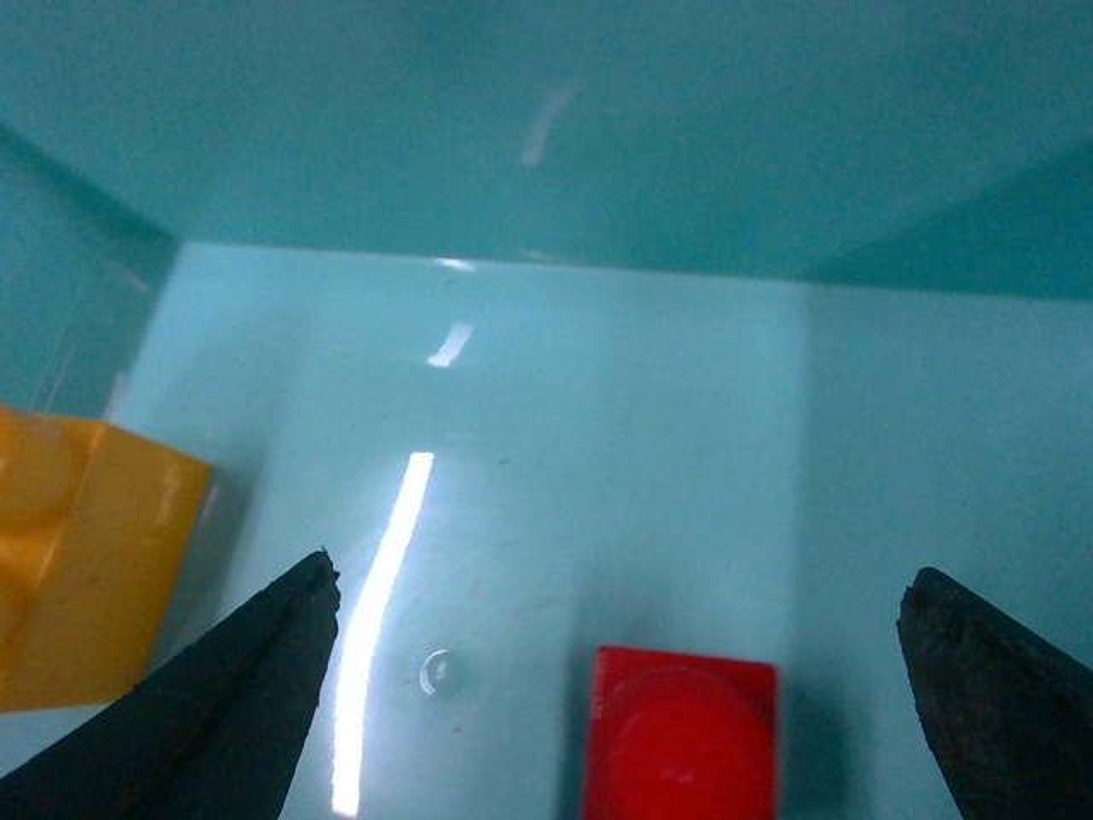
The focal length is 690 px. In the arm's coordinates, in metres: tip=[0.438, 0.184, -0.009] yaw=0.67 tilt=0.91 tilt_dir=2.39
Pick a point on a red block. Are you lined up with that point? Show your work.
Red block: pixel (682, 733)
Where the gripper would land if it went straight down: (647, 618)
Gap right in the image ≈ 0.008 m
Gap up in the image ≈ -0.020 m
Image right, in the arm's axes = (cos(yaw), sin(yaw)) = (cos(0.67), sin(0.67)) = (0.784, 0.621)
Image up, in the arm's axes = (-sin(yaw), cos(yaw)) = (-0.621, 0.784)
Move = gap right * image right + gap up * image up = 0.008 * (0.784, 0.621) + (-0.020) * (-0.621, 0.784) = (0.019, -0.011) m
New position = tip + move = (0.438, 0.184) + (0.019, -0.011) = (0.457, 0.173) m
Distance to move = sqrt(0.019^2 + (-0.011)^2) = 0.022 m
Lined up (within 0.02 m)? 0.022 >= 0.02, so no
